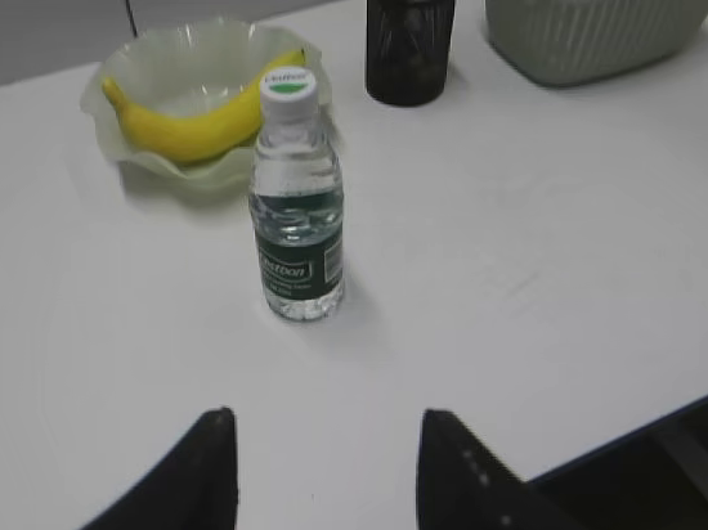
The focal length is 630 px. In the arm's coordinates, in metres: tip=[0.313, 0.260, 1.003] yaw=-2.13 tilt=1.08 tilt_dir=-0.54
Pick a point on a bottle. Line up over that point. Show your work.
Bottle: at (295, 196)
Going straight down, the gripper lands: below the picture
Offset right in the picture ≈ -0.019 m
Offset up in the picture ≈ 0.222 m
Picture right, in the arm's axes = (cos(yaw), sin(yaw)) = (cos(-2.13), sin(-2.13)) = (-0.531, -0.848)
Picture up, in the arm's axes = (-sin(yaw), cos(yaw)) = (0.848, -0.531)
Move = offset right × picture right + offset up × picture up = -0.019 × (-0.531, -0.848) + 0.222 × (0.848, -0.531) = (0.198, -0.102) m
New position = tip + move = (0.313, 0.260) + (0.198, -0.102) = (0.511, 0.158) m
Length of the move = √(0.198² + (-0.102)²) = 0.223 m
Lined up already (within 0.02 m)? 0.223 ≥ 0.02, so no
